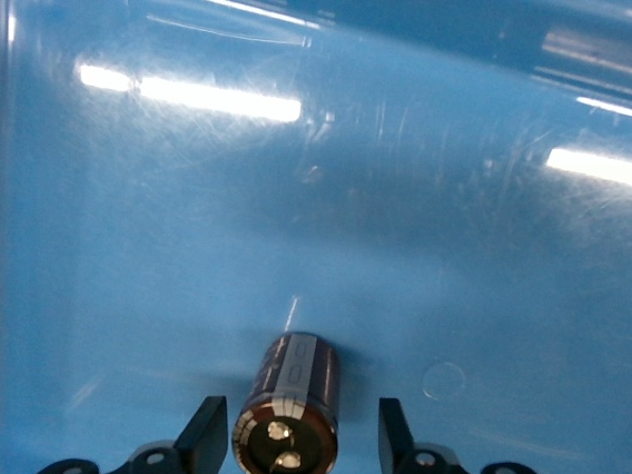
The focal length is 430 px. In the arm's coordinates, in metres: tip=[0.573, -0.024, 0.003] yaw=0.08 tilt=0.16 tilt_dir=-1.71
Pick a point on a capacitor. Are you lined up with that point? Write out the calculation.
Capacitor: at (285, 410)
Going straight down, the gripper lands at: (303, 423)
Error right in the picture ≈ 0.001 m
Error up in the picture ≈ 0.034 m
Picture right, in the arm's axes = (cos(yaw), sin(yaw)) = (cos(0.08), sin(0.08)) = (0.997, 0.080)
Picture up, in the arm's axes = (-sin(yaw), cos(yaw)) = (-0.080, 0.997)
Move = error right · picture right + error up · picture up = 0.001 · (0.997, 0.080) + 0.034 · (-0.080, 0.997) = (-0.002, 0.034) m
Target = tip + move = (0.573, -0.024) + (-0.002, 0.034) = (0.571, 0.010) m
Distance to move = √((-0.002)² + 0.034²) = 0.034 m
Lined up (within 0.02 m)? 0.034 ≥ 0.02, so no
